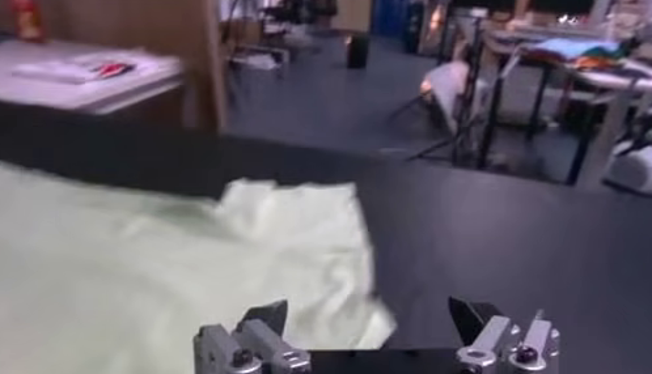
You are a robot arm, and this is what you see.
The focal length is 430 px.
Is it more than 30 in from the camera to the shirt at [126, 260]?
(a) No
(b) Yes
(a) No
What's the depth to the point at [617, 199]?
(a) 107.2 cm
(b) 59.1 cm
(b) 59.1 cm
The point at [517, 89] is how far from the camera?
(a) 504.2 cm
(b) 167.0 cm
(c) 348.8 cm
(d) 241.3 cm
(c) 348.8 cm
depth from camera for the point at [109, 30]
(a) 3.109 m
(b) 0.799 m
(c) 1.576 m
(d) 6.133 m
(c) 1.576 m
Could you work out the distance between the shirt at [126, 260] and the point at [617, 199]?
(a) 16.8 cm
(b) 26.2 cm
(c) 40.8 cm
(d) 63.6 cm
(d) 63.6 cm
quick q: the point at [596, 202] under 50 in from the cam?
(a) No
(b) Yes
(b) Yes
